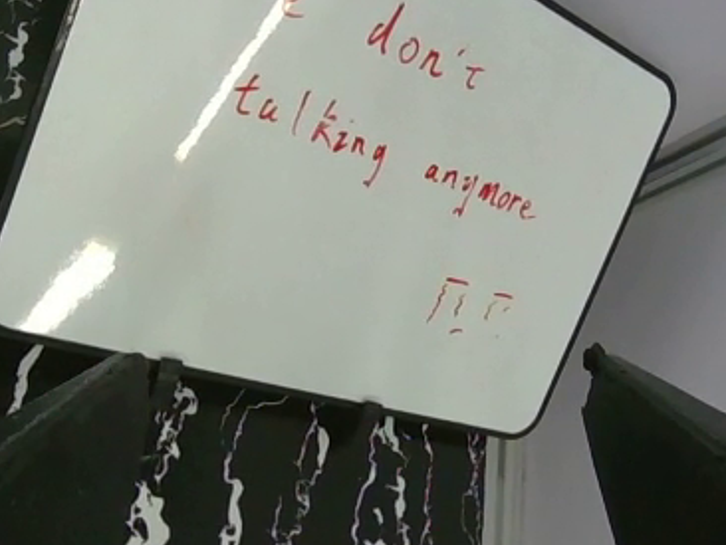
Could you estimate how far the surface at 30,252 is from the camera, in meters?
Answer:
That's 0.406 meters.
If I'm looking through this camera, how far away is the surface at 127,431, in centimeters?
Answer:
13.9 centimeters.
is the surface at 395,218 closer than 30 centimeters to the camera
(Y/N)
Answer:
N
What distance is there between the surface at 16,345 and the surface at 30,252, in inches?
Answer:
Around 2.8 inches, point to point.
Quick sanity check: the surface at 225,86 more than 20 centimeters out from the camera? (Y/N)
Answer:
Y
